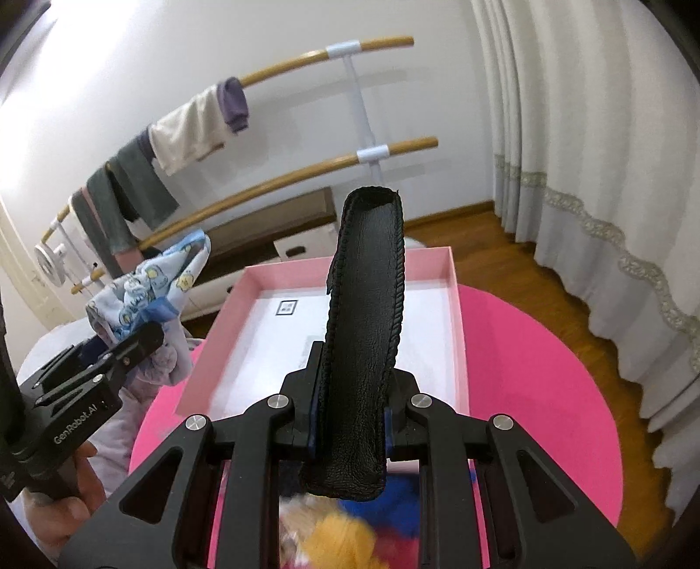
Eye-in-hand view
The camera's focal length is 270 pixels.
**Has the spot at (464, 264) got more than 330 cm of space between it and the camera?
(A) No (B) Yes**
A

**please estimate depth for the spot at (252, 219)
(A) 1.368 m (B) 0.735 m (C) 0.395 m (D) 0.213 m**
A

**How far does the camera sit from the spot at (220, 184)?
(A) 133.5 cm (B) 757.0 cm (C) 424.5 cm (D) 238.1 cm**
A

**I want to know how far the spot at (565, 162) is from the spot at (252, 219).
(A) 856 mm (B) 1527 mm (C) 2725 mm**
B

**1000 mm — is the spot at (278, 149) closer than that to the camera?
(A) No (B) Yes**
A

